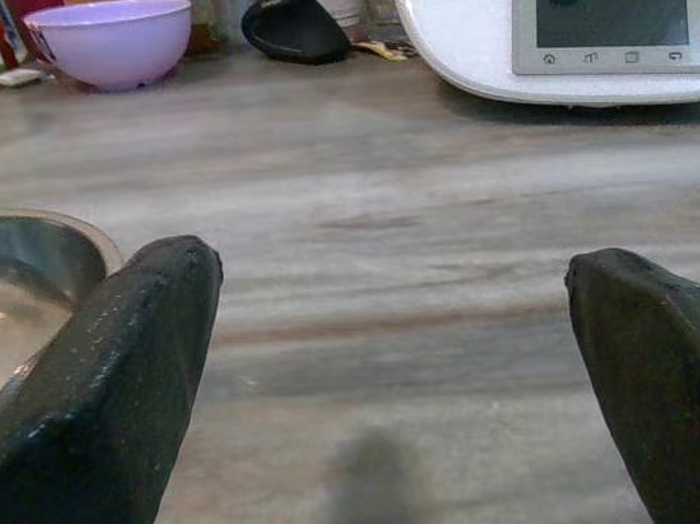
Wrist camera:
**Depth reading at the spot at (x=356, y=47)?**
Roughly 22.2 inches from the viewpoint.

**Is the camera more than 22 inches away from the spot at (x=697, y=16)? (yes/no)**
No.

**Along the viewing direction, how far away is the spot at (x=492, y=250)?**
The spot at (x=492, y=250) sits about 9.0 inches away.

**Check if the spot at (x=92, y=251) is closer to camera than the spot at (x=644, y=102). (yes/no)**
Yes.

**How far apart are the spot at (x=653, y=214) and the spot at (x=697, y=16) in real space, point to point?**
I get 6.5 inches.

